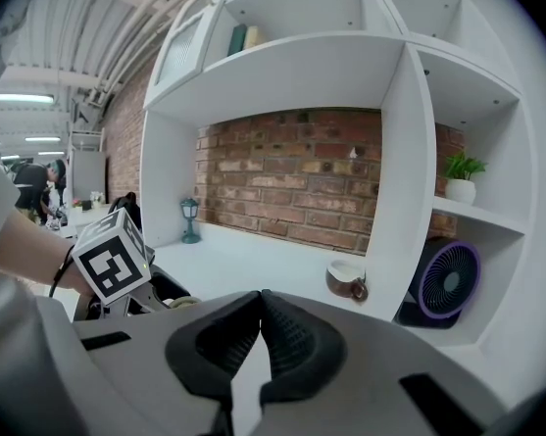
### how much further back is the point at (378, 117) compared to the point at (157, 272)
roughly 19.4cm

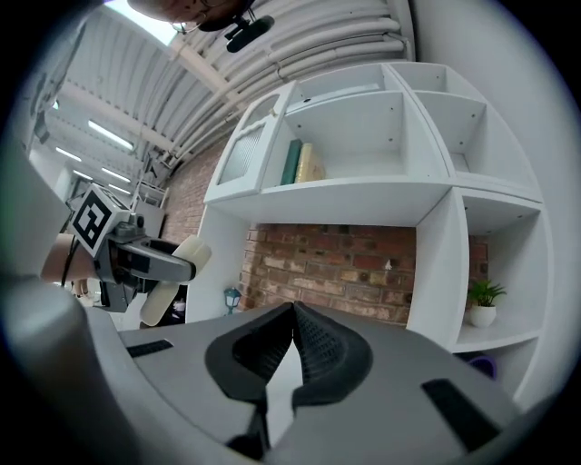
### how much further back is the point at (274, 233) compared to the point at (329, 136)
roughly 24.1cm

